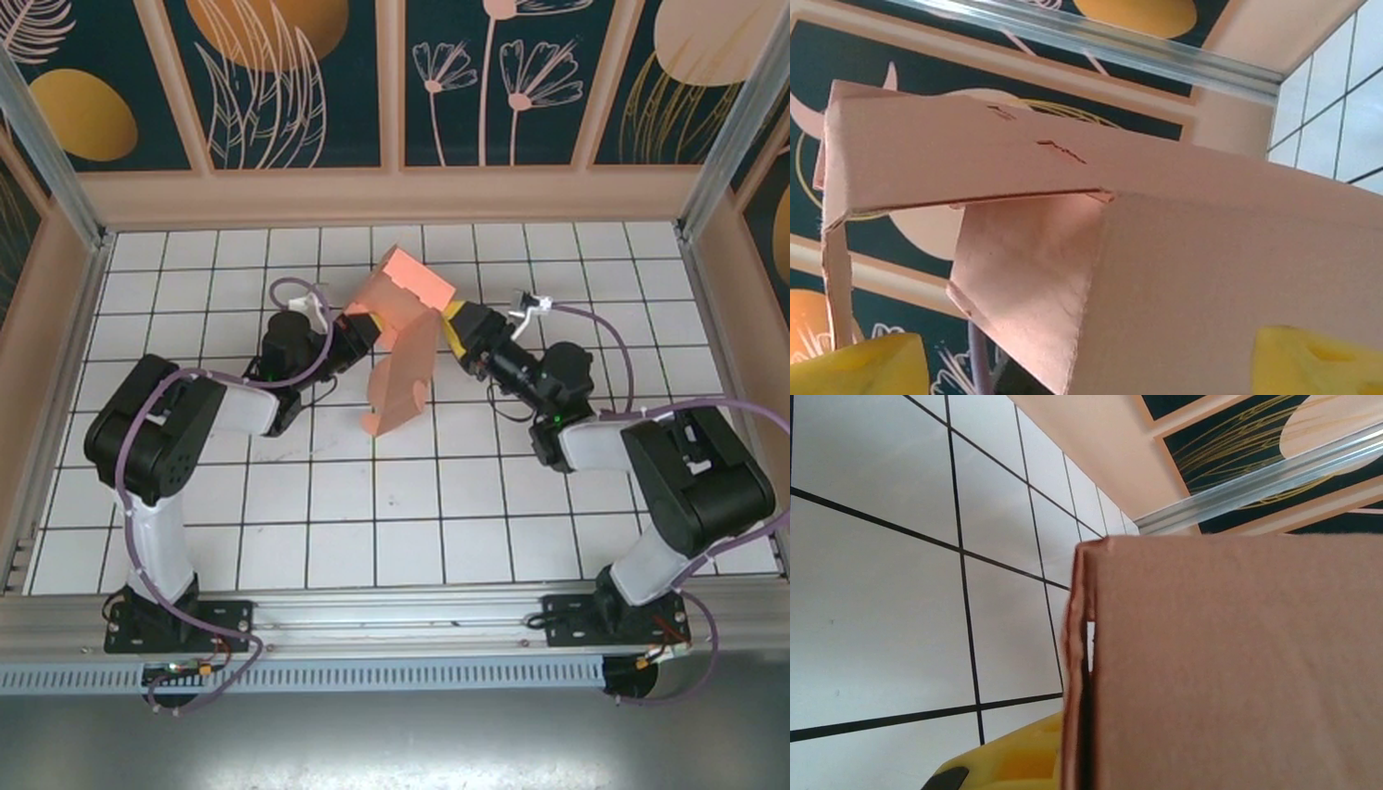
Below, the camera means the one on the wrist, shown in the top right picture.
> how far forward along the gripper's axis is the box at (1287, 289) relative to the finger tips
To be level with the box at (1287, 289), the gripper must still advance 2.6 centimeters.
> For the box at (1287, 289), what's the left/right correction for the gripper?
The lateral offset of the box at (1287, 289) from the gripper fingertips is 4.3 centimeters to the right.
